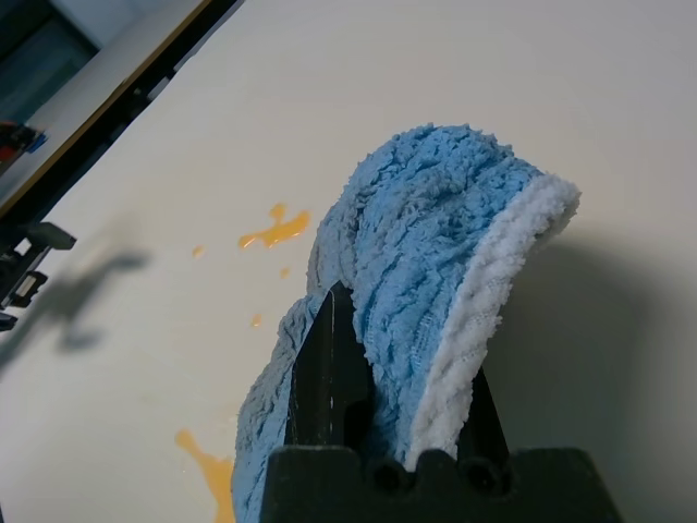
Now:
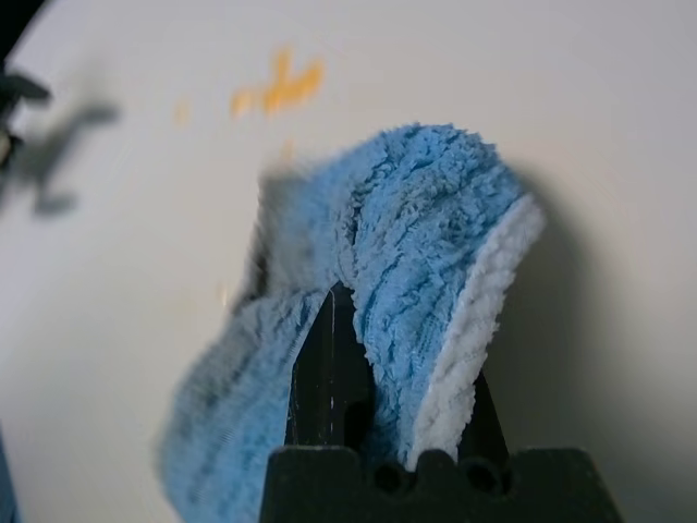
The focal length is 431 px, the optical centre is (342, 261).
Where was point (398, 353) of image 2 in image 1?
moved
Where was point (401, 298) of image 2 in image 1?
moved
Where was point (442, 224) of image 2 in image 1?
moved
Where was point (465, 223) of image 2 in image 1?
moved
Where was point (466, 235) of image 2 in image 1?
moved
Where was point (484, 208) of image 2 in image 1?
moved
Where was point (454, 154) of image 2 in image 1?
moved
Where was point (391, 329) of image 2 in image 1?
moved
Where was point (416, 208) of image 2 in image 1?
moved
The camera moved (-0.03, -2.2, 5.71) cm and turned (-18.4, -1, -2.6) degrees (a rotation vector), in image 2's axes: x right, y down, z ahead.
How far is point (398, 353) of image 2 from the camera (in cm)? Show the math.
In image 1: it moved, so can't triangulate
Estimated depth ≈ 8.1 cm
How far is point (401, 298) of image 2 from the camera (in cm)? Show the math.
In image 1: it moved, so can't triangulate
Estimated depth ≈ 8.6 cm
